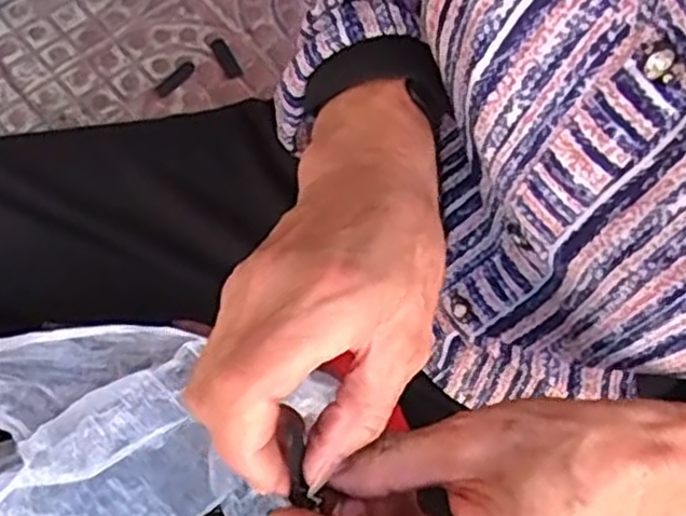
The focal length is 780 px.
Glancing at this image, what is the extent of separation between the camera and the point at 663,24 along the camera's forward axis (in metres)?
0.22

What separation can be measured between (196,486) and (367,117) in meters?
0.24

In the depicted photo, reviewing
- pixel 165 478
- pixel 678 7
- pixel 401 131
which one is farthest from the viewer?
pixel 165 478

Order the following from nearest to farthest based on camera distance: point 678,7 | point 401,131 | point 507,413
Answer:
point 678,7, point 507,413, point 401,131

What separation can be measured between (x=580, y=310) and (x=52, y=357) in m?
0.30

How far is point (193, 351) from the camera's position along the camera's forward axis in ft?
1.50

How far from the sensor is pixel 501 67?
9.92 inches

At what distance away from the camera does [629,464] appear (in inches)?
9.85

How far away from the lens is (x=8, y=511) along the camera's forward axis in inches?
15.66

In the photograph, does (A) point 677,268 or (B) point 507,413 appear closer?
(A) point 677,268

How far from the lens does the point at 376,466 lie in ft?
0.86

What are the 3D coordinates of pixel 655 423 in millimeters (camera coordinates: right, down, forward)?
(105, 56, 261)

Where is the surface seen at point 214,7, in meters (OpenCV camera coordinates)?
(-0.164, -0.319, 0.995)

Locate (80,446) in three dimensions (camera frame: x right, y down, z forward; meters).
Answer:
(-0.140, 0.100, 0.415)

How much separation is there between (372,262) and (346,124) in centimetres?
7.8

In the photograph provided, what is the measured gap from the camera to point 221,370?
0.22 m

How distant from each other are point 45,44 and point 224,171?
52.5cm

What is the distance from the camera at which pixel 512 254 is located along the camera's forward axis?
0.33 m

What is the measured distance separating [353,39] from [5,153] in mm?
344

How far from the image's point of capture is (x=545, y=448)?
9.68 inches

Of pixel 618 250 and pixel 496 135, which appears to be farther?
pixel 496 135

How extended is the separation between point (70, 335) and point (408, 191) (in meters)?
0.25

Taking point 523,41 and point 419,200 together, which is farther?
point 419,200
